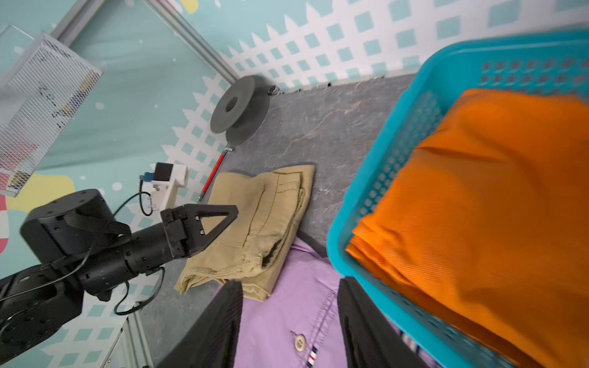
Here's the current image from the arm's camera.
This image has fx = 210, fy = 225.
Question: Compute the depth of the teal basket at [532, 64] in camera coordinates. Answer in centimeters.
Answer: around 19.5 cm

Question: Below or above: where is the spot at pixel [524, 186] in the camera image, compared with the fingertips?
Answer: above

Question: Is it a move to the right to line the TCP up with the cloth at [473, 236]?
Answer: yes

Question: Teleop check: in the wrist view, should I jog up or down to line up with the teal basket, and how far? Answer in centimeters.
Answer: 9.2 cm up

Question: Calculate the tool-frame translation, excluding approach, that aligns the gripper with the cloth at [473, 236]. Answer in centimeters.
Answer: 14.6 cm right, 2.4 cm down

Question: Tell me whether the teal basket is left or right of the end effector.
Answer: right

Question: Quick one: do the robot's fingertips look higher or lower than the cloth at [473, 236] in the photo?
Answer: lower

